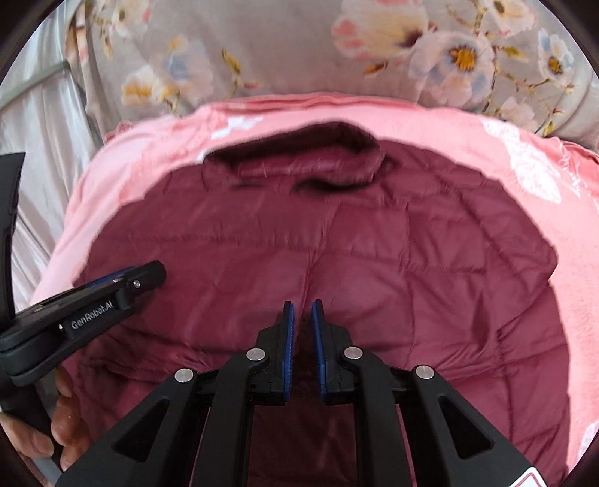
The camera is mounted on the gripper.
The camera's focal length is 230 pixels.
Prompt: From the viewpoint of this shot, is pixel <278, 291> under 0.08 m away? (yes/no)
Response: no

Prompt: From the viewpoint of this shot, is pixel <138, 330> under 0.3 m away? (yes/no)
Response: yes

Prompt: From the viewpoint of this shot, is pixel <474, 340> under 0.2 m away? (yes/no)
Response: yes

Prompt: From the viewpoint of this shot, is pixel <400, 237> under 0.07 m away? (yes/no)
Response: no

